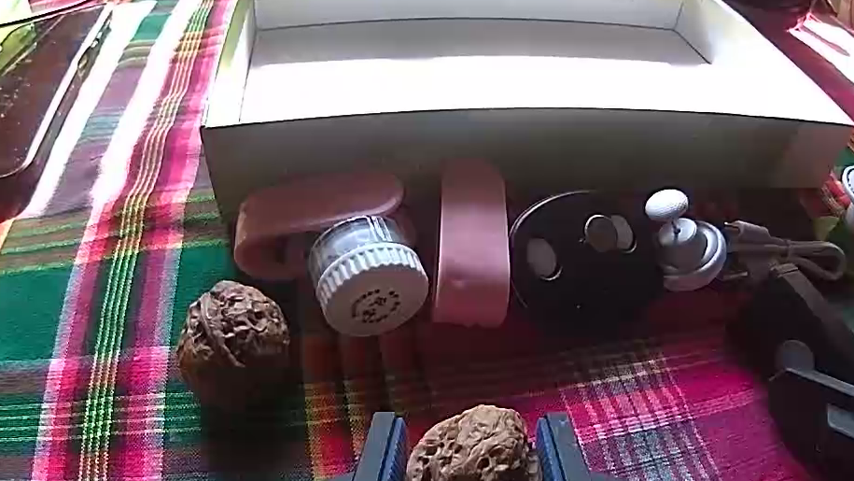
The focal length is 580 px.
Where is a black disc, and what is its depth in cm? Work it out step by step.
Position in the image: (582, 258)
Opposite edges: (579, 191), (592, 327)
Size in pixels = sqrt((592 - 579)**2 + (327 - 191)**2) = 137 px
Physical size ~ 3.7 cm
Depth = focal length * physical size / size in pixels = 580 * 3.7 / 137 = 15.7 cm
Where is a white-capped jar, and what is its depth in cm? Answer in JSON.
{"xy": [368, 273], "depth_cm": 13.0}
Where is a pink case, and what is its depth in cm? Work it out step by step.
Position in the image: (471, 247)
Opposite edges: (439, 240), (509, 245)
Size in pixels = sqrt((509 - 439)**2 + (245 - 240)**2) = 70 px
Physical size ~ 1.8 cm
Depth = focal length * physical size / size in pixels = 580 * 1.8 / 70 = 14.9 cm
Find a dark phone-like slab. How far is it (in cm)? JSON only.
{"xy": [2, 116], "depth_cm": 18.5}
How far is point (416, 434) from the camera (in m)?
0.131
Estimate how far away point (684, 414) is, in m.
0.141
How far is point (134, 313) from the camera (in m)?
0.144
